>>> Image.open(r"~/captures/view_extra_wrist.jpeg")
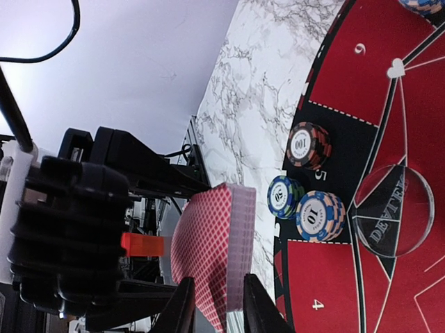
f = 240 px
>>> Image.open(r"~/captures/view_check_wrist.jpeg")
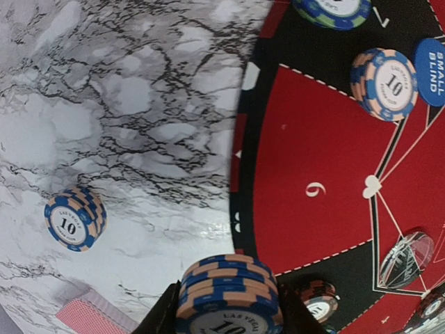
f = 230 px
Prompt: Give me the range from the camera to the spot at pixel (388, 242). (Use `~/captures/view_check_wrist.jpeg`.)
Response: 15.4 centimeters

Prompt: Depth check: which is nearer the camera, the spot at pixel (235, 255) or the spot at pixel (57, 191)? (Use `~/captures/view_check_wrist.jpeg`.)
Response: The spot at pixel (235, 255)

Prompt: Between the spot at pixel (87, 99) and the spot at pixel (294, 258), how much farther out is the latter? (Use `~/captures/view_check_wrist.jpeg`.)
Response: 3.7 centimeters

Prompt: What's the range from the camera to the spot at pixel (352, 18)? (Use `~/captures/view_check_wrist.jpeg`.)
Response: 8.6 centimeters

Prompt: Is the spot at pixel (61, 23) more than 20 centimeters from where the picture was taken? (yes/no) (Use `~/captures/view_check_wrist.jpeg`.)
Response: No

